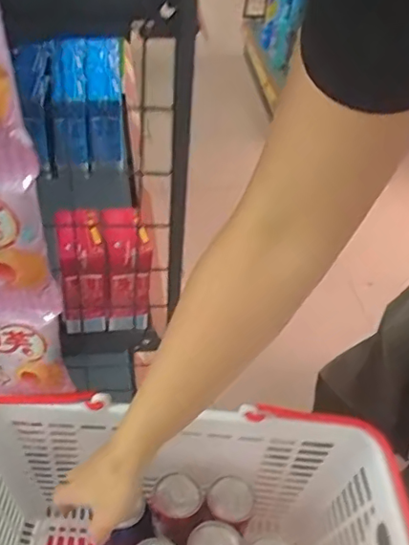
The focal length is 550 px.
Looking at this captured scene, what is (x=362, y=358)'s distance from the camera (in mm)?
774

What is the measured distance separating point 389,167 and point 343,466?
0.352m

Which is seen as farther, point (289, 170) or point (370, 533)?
point (370, 533)

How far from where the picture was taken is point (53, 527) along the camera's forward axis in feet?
2.153

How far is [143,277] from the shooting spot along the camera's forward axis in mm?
527

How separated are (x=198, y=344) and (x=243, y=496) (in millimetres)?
263

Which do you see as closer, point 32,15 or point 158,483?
point 32,15

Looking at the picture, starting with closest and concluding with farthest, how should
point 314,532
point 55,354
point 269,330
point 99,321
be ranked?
point 269,330 < point 55,354 < point 99,321 < point 314,532

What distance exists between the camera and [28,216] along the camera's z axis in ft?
1.278

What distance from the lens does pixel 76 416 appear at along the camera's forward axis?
55.1cm

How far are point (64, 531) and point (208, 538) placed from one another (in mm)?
234

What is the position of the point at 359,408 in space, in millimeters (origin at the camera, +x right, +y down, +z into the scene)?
(216, 195, 771)

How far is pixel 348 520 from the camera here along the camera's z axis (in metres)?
0.568

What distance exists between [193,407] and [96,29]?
0.270m

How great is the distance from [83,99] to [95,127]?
0.036m

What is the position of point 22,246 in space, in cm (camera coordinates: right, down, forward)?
(-13.5, -1.8, 40.3)

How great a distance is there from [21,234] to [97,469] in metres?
0.208

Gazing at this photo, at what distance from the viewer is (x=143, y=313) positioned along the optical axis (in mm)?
559

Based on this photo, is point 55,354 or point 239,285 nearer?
point 239,285

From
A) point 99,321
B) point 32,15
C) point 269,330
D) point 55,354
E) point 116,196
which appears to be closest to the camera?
point 32,15

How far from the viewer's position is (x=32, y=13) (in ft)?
1.122

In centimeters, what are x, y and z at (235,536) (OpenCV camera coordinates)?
(3.3, 27.1, 52.9)

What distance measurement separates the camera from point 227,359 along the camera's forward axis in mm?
402
